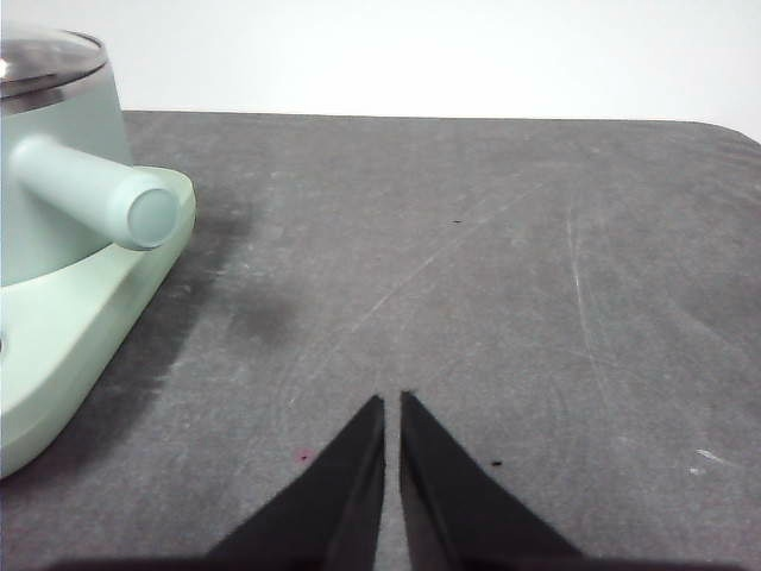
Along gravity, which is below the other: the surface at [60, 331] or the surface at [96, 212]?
surface at [60, 331]
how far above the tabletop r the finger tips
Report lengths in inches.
4.5
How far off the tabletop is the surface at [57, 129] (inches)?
4.9
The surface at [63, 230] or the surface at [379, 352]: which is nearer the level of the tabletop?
surface at [379, 352]
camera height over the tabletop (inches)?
8.2
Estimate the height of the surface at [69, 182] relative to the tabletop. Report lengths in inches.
4.5
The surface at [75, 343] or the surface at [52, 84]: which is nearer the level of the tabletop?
surface at [75, 343]
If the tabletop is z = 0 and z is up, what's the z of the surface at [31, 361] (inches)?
2.2
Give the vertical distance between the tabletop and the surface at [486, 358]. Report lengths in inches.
0.0
